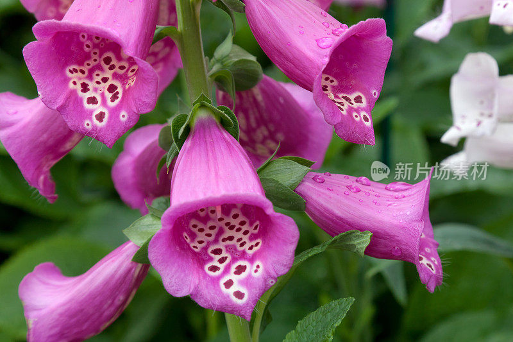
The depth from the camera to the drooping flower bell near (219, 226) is 21.7 centimeters.
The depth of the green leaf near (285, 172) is 23.0 centimeters.
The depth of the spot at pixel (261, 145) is 26.4 centimeters.
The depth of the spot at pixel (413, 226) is 22.5 centimeters.
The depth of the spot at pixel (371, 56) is 21.5 centimeters.
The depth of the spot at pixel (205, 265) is 20.7 centimeters.
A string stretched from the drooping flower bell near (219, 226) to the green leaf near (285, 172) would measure 2.5 centimeters.
